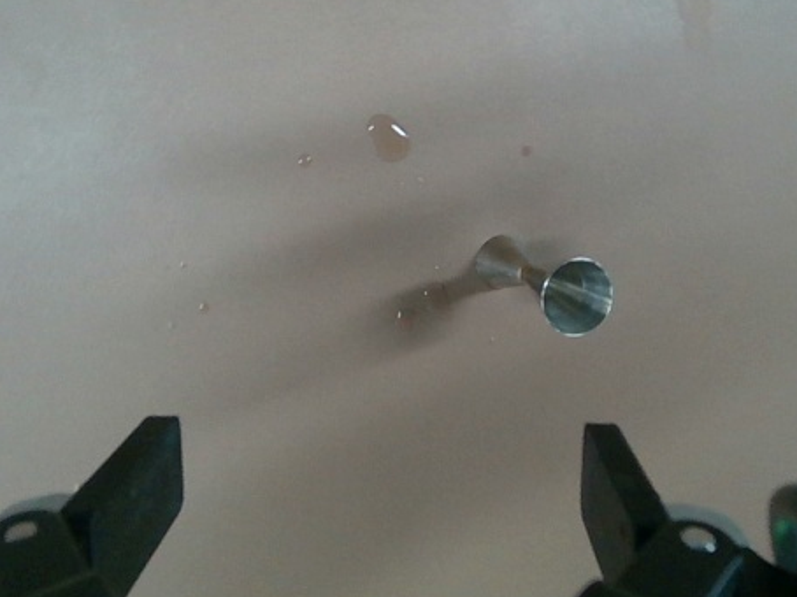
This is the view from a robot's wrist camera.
Question: If the gripper moves 0.4 metres in the direction it points, is it still short of the small steel jigger at 552,285, or not? True or false?
Answer: false

Question: Which direction and how far sideways to align the fingertips with the small steel jigger at 552,285? Use metres. Count right as positive.
Answer: +0.089

